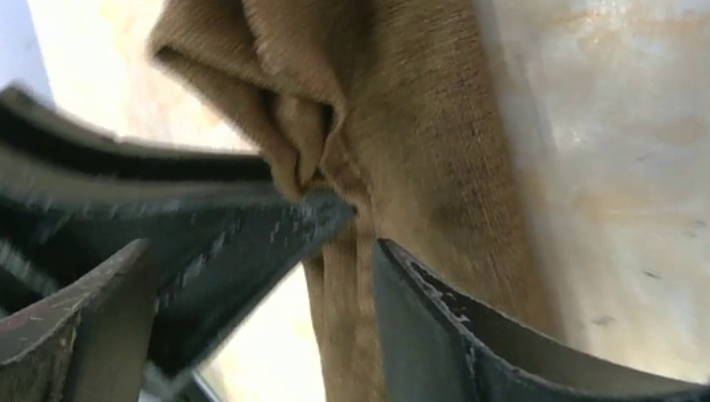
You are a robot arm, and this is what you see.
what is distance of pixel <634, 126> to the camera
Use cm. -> about 12.5 centimetres
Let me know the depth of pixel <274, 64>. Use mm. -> about 138 millimetres
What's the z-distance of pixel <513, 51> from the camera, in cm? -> about 13.9 centimetres
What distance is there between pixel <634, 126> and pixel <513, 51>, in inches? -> about 1.2 inches
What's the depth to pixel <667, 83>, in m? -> about 0.118 metres
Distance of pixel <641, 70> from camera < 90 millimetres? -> no
